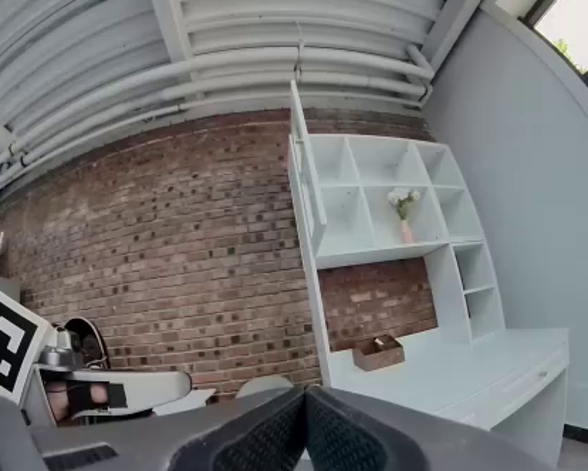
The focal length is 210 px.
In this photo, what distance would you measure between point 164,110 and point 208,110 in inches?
12.85

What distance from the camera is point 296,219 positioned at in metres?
1.236

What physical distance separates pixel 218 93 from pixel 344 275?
1533 mm

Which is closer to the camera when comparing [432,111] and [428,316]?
[428,316]

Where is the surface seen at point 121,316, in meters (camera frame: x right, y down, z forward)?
(-0.989, 0.410, 0.977)

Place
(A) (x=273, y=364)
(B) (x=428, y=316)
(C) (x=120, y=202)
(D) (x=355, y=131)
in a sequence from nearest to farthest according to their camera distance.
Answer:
(A) (x=273, y=364) < (B) (x=428, y=316) < (C) (x=120, y=202) < (D) (x=355, y=131)

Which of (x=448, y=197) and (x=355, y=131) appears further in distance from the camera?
(x=355, y=131)

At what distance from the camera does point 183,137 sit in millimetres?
1455

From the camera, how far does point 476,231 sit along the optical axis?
3.246 feet

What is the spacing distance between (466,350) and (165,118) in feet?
7.963

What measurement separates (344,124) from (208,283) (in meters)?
1.484

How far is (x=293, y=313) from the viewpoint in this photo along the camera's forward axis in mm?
1044

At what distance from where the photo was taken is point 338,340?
1000mm

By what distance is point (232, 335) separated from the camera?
0.984 m

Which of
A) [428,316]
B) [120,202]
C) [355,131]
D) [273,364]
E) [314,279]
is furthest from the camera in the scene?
[355,131]

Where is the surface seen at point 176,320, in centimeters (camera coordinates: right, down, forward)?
(-62.5, 42.4, 99.3)

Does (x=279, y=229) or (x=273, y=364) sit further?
(x=279, y=229)

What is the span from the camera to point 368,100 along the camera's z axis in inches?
65.15

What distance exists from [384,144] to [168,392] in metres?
1.379

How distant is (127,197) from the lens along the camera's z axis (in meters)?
1.255

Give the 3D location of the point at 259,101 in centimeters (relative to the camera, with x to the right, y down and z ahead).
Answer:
(-26.4, -101.3, 154.7)

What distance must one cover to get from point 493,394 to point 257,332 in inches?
39.75

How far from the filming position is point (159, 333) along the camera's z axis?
96.1cm
